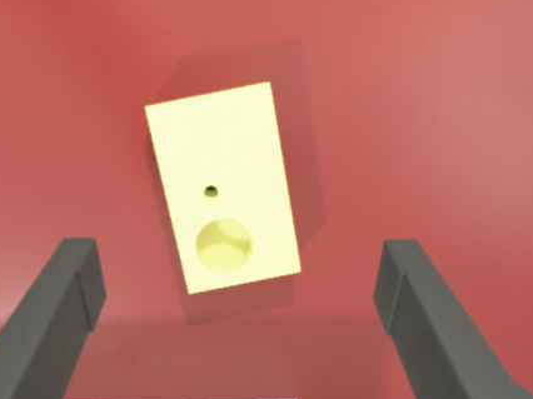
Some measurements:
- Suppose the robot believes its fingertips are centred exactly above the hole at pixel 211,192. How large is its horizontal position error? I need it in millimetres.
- 8 mm
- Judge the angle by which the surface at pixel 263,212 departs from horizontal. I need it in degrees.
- 0°
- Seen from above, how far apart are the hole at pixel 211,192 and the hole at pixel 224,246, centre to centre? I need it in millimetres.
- 29 mm
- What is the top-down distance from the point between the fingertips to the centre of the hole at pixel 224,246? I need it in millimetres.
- 30 mm
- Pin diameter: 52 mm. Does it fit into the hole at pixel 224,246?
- No
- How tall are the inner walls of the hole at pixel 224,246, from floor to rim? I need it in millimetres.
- 13 mm
